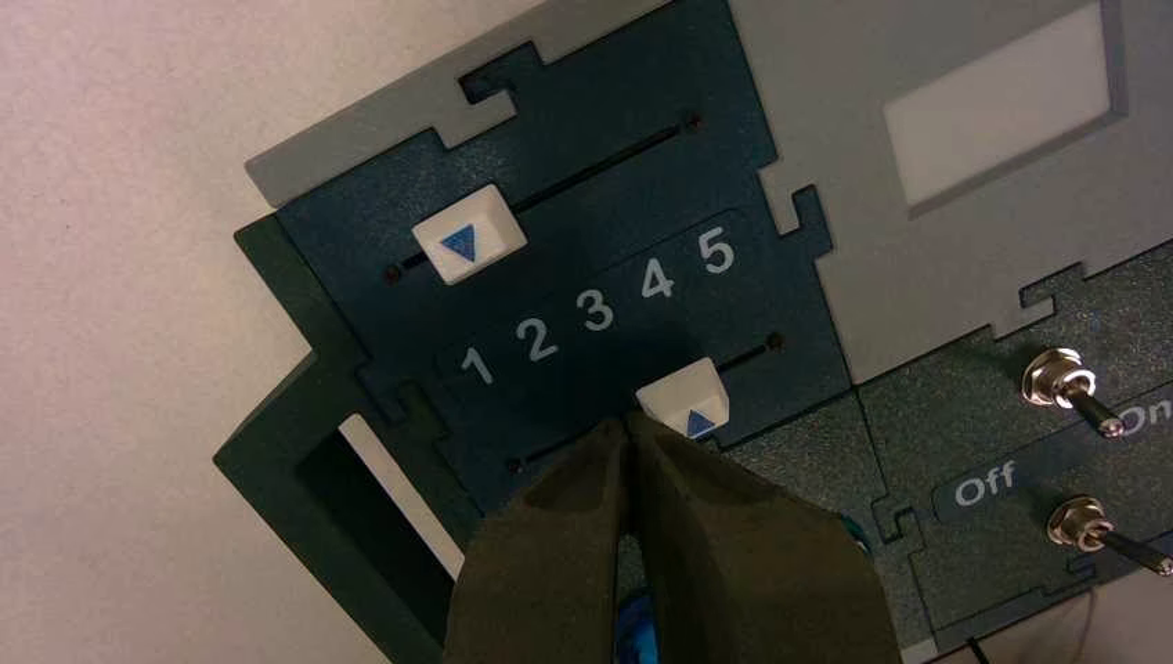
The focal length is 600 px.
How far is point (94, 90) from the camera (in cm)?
18.6
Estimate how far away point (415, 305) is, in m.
0.13
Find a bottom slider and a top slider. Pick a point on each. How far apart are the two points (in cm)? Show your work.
Bottom slider: pixel (685, 399), depth ≈ 14.0 cm
Top slider: pixel (468, 248), depth ≈ 11.3 cm
Offset across the image ≈ 5.5 cm
Depth offset = 14.0 − 11.3 = 2.7 cm
Total distance = √(offset across the image² + depth offset²) = √(5.5² + 2.7²) = 6.1 cm
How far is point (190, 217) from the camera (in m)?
0.20
